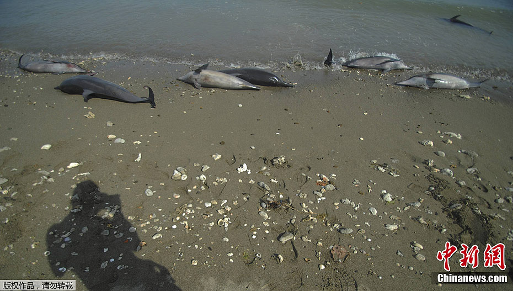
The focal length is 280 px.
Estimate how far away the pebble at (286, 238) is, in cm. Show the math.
Opposite edges: (278, 240), (293, 233)
Real span ≈ 22.5 cm
Span in pixels = √((293 - 278)² + (240 - 233)²) = 17 px
Distance = focal length × real span / span in pixels = 280 × 22.5 / 17 = 370.6 cm
